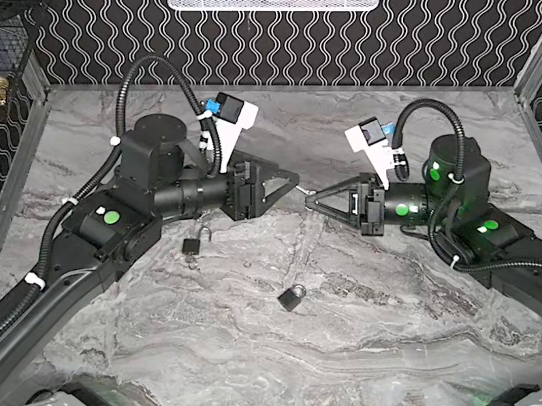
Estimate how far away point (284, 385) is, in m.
0.816
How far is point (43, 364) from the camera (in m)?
0.836
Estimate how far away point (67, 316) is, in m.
0.490
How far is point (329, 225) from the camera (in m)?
0.995
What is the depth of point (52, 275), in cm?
47.8
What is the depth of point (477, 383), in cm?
82.1
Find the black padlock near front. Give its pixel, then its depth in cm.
(189, 246), 95.9 cm
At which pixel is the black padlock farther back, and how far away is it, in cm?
(290, 298), 89.7 cm
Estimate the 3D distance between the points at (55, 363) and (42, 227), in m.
0.268
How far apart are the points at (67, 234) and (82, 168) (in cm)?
59.0
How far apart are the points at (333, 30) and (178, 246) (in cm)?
58.2
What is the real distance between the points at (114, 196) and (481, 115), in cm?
91.9
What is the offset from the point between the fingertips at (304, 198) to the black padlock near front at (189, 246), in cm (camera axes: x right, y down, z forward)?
-19.1, 12.0, 26.3
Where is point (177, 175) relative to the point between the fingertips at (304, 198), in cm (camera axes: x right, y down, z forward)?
-15.4, -3.9, -12.7
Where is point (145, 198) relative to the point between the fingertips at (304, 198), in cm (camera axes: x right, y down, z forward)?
-18.4, -1.7, -15.3
